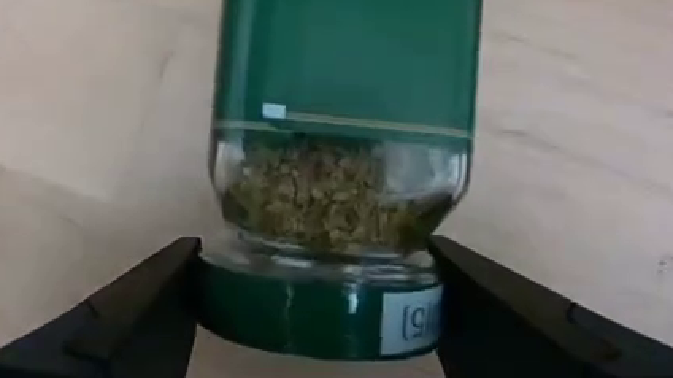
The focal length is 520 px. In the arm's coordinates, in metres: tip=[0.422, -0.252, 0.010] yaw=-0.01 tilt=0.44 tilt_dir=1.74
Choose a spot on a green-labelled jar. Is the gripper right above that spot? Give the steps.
Green-labelled jar: at (348, 118)
Going straight down, the gripper lands at: (313, 255)
Offset right in the image ≈ 0.005 m
Offset up in the image ≈ 0.025 m
Image right, in the arm's axes = (cos(yaw), sin(yaw)) = (cos(-0.01), sin(-0.01)) = (1.000, -0.010)
Image up, in the arm's axes = (-sin(yaw), cos(yaw)) = (0.010, 1.000)
Move = offset right * image right + offset up * image up = 0.005 * (1.000, -0.010) + 0.025 * (0.010, 1.000) = (0.005, 0.025) m
Target = tip + move = (0.422, -0.252) + (0.005, 0.025) = (0.427, -0.227) m
Length of the move = sqrt(0.005^2 + 0.025^2) = 0.025 m
Lined up (within 0.02 m)? 0.025 >= 0.02, so no
